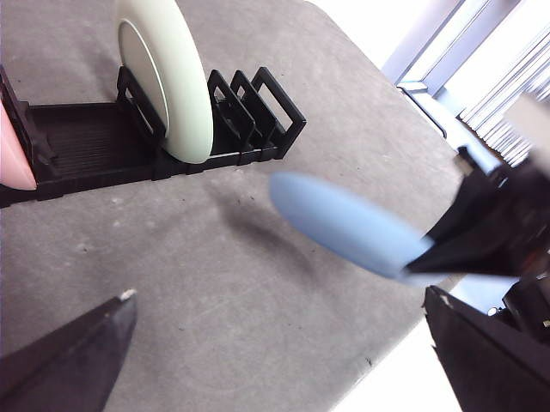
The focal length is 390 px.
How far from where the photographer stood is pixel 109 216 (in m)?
0.41

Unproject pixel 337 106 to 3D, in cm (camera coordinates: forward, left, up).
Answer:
(81.0, -11.5, 20.7)

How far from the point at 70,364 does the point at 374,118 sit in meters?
0.84

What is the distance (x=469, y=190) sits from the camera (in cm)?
34.0

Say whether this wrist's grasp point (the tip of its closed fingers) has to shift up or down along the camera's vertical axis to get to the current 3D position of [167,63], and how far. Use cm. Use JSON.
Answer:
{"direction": "up", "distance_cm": 15.7}

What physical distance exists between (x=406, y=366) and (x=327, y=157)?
354mm

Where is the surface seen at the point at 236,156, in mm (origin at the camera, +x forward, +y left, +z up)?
(541, 62, 69)

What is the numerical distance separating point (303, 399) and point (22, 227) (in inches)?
12.42

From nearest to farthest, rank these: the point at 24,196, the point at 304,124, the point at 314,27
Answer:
the point at 24,196
the point at 304,124
the point at 314,27

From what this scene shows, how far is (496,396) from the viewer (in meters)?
0.09

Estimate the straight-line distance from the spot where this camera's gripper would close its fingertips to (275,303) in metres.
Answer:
0.33

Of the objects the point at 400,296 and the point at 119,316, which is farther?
the point at 400,296

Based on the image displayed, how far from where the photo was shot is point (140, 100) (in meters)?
0.44

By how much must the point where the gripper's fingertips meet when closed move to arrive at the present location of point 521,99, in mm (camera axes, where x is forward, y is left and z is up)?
(146, -164, 103)

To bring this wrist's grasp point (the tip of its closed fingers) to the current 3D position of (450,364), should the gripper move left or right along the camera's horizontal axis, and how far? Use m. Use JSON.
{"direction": "right", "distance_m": 0.044}

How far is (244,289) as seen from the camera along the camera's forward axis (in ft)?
1.42

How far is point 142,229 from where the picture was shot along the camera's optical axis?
16.58 inches

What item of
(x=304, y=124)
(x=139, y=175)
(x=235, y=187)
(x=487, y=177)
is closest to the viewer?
(x=487, y=177)

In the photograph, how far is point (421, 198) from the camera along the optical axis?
0.74 m

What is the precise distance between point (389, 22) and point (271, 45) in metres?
0.93

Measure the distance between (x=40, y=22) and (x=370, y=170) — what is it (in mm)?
565

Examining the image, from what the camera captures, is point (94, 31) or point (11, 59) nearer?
point (11, 59)

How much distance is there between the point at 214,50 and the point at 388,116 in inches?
16.40

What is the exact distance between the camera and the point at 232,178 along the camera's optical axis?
0.54 meters

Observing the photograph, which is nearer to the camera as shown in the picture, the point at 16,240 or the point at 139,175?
the point at 16,240

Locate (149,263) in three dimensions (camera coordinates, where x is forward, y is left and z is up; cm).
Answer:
(40.1, 13.5, -5.9)

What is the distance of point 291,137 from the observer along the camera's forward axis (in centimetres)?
57.9
